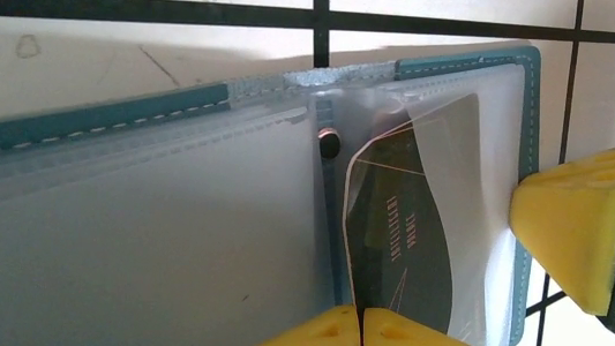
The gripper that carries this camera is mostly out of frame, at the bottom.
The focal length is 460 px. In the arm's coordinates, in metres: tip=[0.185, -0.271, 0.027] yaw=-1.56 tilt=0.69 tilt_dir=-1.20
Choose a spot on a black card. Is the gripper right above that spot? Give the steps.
Black card: pixel (407, 234)
Where the gripper would land: (317, 300)
Offset right in the picture ≈ 0.019 m
Offset up in the picture ≈ 0.014 m
Picture right, in the arm's axes = (cos(yaw), sin(yaw)) = (cos(-1.56), sin(-1.56)) = (0.011, -1.000)
Picture up, in the arm's axes = (-sin(yaw), cos(yaw)) = (1.000, 0.011)
Move = offset right · picture right + offset up · picture up = 0.019 · (0.011, -1.000) + 0.014 · (1.000, 0.011) = (0.014, -0.019) m
Goal = tip + move = (0.185, -0.271) + (0.014, -0.019) = (0.199, -0.290) m
Length of the move = √(0.014² + (-0.019)²) = 0.024 m
Lined up (within 0.02 m)? 0.024 ≥ 0.02, so no
